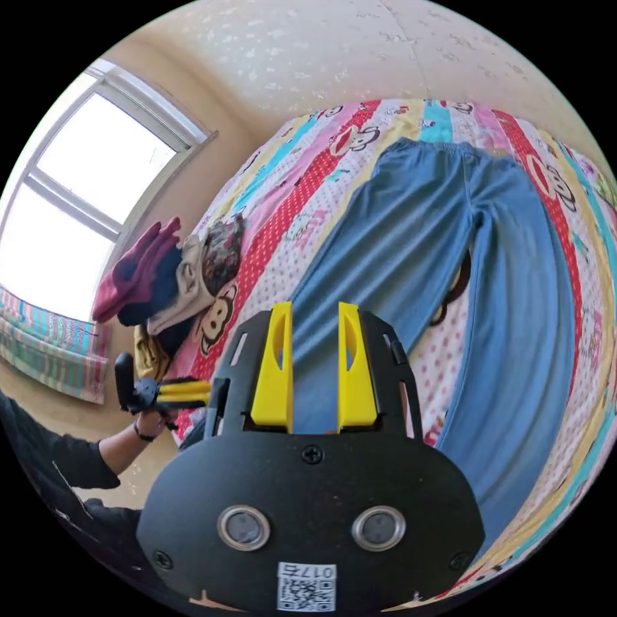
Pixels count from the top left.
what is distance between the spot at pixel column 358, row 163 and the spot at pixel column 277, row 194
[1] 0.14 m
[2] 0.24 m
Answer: [2] 0.24 m
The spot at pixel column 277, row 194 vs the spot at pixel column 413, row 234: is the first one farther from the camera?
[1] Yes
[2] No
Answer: [1] Yes
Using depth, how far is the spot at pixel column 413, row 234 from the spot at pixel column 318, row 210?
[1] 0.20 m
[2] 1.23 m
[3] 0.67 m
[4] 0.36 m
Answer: [1] 0.20 m
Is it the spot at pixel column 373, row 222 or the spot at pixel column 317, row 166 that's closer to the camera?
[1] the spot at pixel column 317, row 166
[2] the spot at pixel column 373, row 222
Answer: [2] the spot at pixel column 373, row 222
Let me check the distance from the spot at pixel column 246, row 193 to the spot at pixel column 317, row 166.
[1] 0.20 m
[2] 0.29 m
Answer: [2] 0.29 m
